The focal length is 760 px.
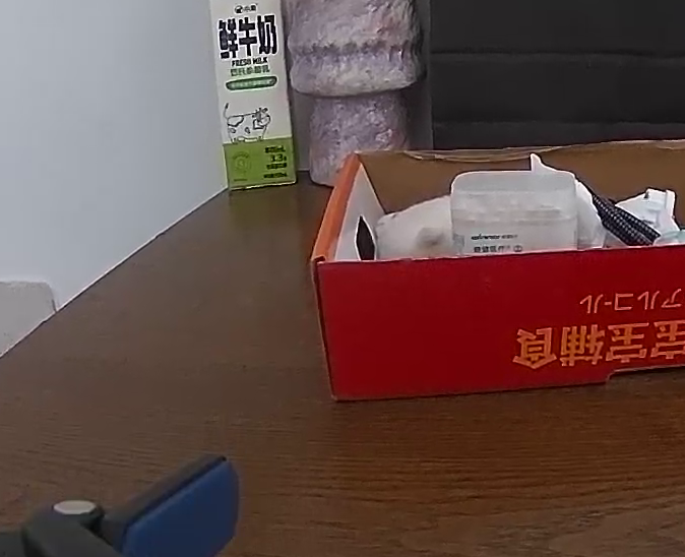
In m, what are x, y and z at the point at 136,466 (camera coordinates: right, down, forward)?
(-0.095, 0.084, 0.330)

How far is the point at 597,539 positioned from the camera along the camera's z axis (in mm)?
251

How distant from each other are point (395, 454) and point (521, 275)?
95mm

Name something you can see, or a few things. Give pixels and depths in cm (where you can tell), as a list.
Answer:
- shallow red cardboard box (630, 316): 32.9 cm
- dark wood-grain tabletop (508, 489): 28.5 cm
- braided black cable (625, 220)
- white round plastic tub (515, 214): 37.7 cm

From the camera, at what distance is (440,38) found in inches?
26.36

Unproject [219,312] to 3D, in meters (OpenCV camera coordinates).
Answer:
(-0.080, 0.022, 0.485)

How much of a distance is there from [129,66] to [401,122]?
0.371 m

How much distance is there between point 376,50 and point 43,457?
19.02 inches

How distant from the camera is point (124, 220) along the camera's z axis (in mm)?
963

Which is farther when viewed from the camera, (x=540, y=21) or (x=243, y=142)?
(x=243, y=142)

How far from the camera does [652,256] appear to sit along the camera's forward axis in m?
0.316

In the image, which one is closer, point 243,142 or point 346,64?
point 346,64

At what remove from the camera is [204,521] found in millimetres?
127

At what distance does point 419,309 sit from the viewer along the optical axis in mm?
337

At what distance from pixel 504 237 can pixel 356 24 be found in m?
0.367

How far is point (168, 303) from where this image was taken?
51.0cm

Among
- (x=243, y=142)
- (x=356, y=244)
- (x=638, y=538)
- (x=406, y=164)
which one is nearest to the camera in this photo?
(x=638, y=538)

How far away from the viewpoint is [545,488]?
283 mm
